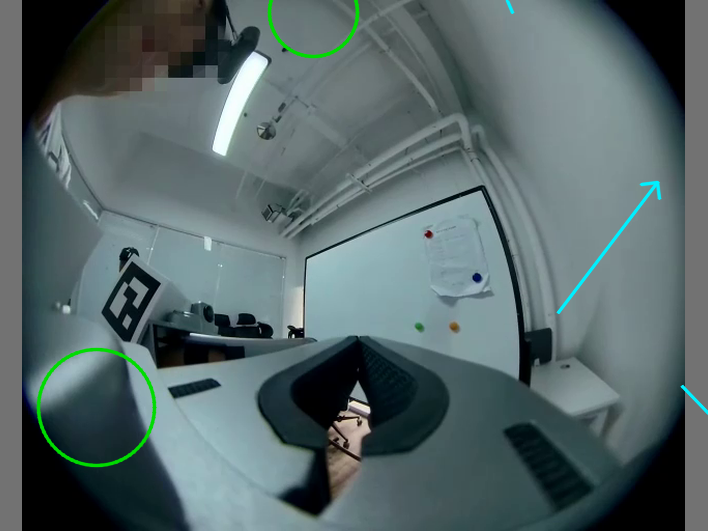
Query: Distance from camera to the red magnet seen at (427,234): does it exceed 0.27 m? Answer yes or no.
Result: yes
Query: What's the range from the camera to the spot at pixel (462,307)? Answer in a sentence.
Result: The estimated depth of the spot at pixel (462,307) from the camera is 0.46 m.
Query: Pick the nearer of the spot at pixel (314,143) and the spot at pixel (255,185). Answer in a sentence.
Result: Between the spot at pixel (314,143) and the spot at pixel (255,185), the one that comes first in depth is the spot at pixel (314,143).
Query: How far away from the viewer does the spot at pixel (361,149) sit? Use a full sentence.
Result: The camera's distance to the spot at pixel (361,149) comes out to 2.05 m.
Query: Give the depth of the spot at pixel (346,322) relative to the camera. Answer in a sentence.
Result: Seen from the camera, the spot at pixel (346,322) lies at a depth of 0.78 m.
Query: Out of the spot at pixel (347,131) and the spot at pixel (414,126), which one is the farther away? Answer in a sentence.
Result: Looking at the spot at pixel (347,131) and the spot at pixel (414,126), the one further back is the spot at pixel (347,131).
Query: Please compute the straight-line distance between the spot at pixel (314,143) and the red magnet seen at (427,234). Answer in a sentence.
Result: The spot at pixel (314,143) and the red magnet seen at (427,234) are 2.43 m apart.
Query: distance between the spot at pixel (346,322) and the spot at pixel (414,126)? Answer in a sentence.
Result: The actual distance between the spot at pixel (346,322) and the spot at pixel (414,126) is close to 2.32 m.
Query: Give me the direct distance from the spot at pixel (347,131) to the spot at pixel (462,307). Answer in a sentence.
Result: Going straight from the spot at pixel (347,131) to the spot at pixel (462,307) covers 2.55 m.
